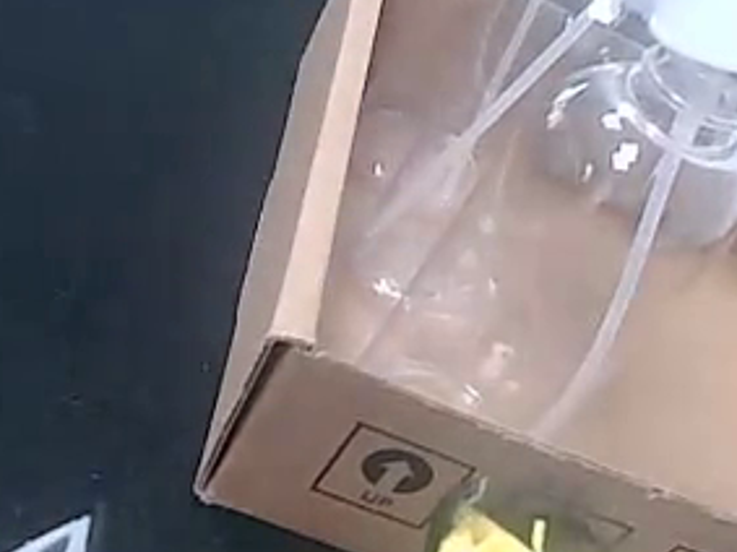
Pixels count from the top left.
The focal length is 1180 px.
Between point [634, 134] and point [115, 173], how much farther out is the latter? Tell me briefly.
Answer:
Point [115, 173] is farther from the camera than point [634, 134] by 7.6 centimeters.
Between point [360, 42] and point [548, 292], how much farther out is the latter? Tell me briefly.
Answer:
Point [548, 292] is farther from the camera than point [360, 42] by 5.2 centimeters.
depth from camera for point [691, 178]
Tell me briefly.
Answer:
The distance between the lens and point [691, 178] is 20.3 centimeters.
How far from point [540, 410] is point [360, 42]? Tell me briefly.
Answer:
The straight-line distance between point [360, 42] and point [540, 410] is 9.4 centimeters.
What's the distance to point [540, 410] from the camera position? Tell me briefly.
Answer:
Looking through the camera, point [540, 410] is about 28.0 centimeters away.
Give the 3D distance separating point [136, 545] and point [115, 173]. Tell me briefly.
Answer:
The actual distance between point [136, 545] and point [115, 173] is close to 9.7 centimeters.
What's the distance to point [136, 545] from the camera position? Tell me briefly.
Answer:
From the viewpoint of this photo, point [136, 545] is 21.8 centimeters away.
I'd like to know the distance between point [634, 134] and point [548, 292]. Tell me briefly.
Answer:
A string stretched from point [634, 134] to point [548, 292] would measure 11.2 centimeters.
